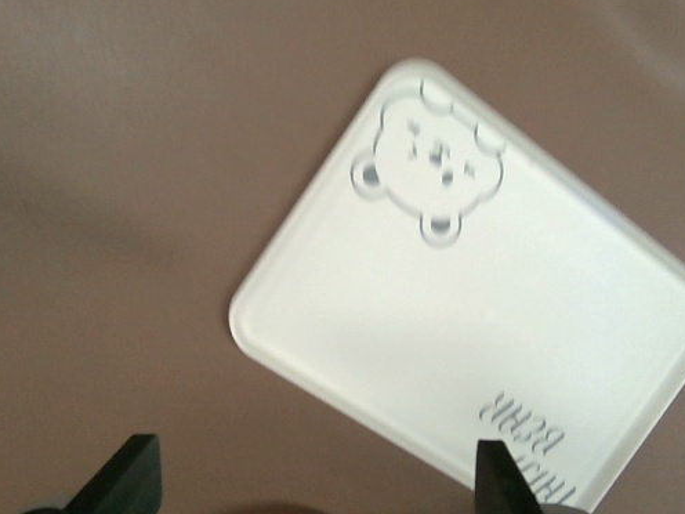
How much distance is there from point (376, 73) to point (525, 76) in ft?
0.404

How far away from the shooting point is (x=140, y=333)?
419 mm

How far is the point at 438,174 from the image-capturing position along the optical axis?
1.411ft

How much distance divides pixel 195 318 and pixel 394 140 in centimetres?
21.0

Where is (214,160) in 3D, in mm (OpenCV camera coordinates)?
(-97, -73, 411)

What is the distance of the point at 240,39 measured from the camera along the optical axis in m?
0.403

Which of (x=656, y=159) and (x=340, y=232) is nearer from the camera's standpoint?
(x=340, y=232)

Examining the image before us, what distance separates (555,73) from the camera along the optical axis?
1.427 ft

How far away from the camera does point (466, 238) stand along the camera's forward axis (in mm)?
439

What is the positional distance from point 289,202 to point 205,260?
0.080m

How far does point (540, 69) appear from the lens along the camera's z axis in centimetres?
43.3

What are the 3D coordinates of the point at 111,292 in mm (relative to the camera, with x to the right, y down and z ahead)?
(-177, 27, 412)

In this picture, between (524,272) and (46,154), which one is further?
(524,272)

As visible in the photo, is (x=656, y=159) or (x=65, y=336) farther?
(x=656, y=159)

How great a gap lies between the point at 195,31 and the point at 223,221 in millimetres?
142

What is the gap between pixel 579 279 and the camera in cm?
45.6

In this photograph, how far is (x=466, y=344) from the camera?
17.66 inches

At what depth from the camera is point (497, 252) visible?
0.444m

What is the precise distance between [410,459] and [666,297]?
0.269m

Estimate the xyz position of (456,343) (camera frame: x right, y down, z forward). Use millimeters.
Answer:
(96, 73, 447)

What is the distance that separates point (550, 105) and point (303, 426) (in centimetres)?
33.5
